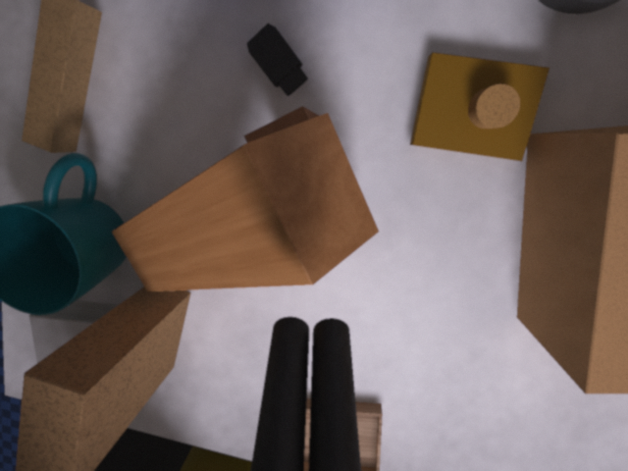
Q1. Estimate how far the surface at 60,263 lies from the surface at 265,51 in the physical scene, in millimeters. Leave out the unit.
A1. 277

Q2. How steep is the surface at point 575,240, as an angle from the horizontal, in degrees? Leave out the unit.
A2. 90

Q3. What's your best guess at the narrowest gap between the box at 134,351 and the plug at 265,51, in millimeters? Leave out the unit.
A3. 205

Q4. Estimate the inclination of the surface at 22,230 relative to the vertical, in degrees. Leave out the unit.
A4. 6

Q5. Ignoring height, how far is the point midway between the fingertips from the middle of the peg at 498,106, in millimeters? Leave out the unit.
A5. 140

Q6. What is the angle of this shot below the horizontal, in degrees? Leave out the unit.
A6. 74

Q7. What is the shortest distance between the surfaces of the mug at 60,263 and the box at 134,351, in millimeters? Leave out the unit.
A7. 26

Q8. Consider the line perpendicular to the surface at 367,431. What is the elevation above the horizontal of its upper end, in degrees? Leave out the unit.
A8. 90

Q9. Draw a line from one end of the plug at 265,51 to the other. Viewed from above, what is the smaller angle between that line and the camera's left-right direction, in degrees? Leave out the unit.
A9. 52

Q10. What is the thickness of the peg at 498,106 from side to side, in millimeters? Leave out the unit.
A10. 29

